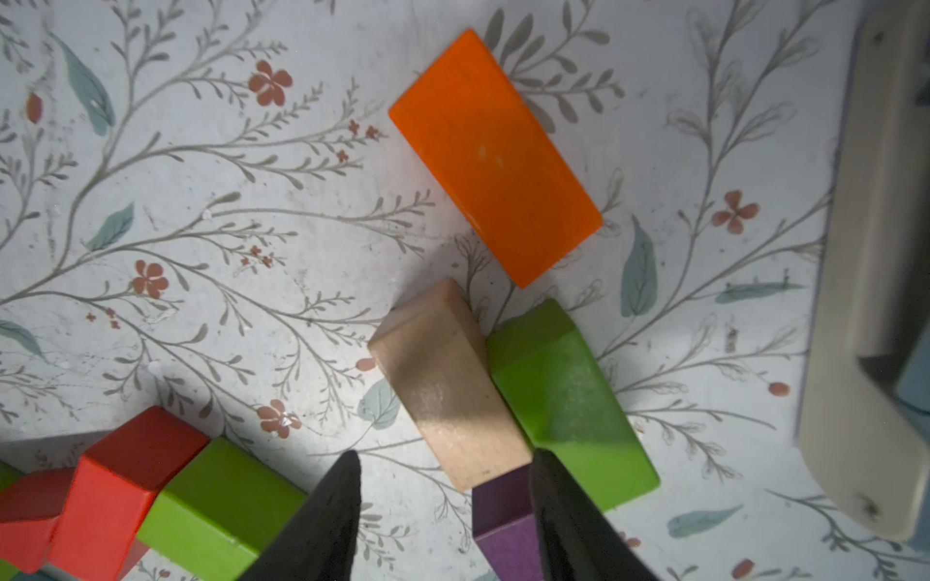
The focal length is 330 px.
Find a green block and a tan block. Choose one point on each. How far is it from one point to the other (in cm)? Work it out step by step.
Green block: at (547, 376), depth ≈ 10.2 cm
Tan block: at (427, 340), depth ≈ 10.2 cm
Offset in the image plane ≈ 3.9 cm
Depth offset = 10.2 − 10.2 = 0.0 cm
Straight-line distance = √(offset in the image plane² + depth offset²) = √(3.9² + 0.0²) = 3.9 cm
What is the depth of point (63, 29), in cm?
11.5
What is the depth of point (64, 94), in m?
0.12
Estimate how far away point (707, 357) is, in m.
0.13
